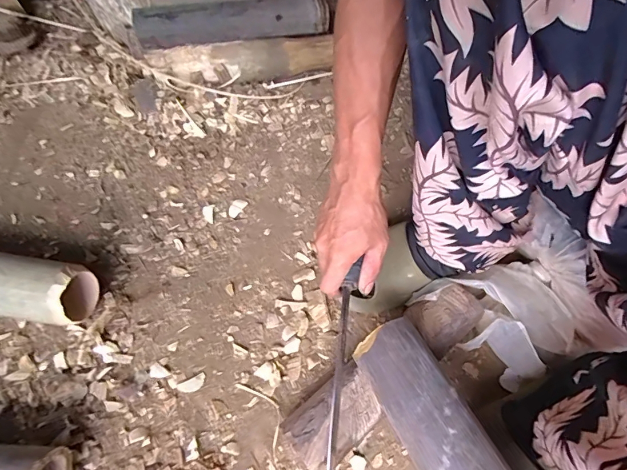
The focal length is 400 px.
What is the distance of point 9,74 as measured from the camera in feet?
2.582

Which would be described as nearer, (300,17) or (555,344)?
(555,344)

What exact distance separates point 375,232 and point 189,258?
11.95 inches

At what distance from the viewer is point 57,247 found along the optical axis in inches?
23.32

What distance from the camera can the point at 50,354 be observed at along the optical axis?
1.711 feet

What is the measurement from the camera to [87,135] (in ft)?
2.300

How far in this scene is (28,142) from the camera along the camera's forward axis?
698 mm

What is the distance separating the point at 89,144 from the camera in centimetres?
68.9

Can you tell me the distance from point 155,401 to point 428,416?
0.325 meters

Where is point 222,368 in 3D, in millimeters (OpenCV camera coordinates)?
(-111, 166, 505)

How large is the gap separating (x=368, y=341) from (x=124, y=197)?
1.476 ft

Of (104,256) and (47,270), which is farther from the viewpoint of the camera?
(104,256)

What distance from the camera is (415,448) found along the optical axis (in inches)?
13.76

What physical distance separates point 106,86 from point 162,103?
120mm

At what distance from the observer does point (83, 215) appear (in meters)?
0.624

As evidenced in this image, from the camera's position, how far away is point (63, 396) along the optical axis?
0.493 metres

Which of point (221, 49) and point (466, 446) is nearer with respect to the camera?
point (466, 446)

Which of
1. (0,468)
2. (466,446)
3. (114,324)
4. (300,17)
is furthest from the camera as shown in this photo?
(300,17)

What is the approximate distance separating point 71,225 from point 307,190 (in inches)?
13.65

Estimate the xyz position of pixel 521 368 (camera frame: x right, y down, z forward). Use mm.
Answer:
(261, 167, 481)

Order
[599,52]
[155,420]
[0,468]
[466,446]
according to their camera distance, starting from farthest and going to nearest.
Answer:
[155,420] > [0,468] > [466,446] > [599,52]

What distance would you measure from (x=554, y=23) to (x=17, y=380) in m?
0.631

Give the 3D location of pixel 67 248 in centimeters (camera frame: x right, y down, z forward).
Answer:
(-34.2, 2.1, 59.1)
